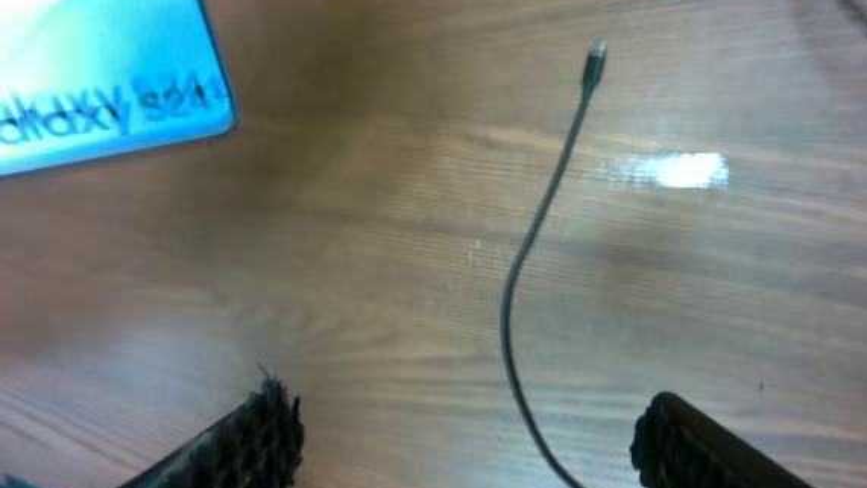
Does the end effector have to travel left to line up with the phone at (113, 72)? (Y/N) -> Y
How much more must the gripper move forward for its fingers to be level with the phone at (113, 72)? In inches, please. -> 3.3 inches
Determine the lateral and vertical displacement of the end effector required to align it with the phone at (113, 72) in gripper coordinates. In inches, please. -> left by 4.5 inches, up by 2.1 inches
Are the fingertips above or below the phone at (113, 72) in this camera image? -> below
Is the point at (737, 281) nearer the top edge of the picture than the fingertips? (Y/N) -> Y
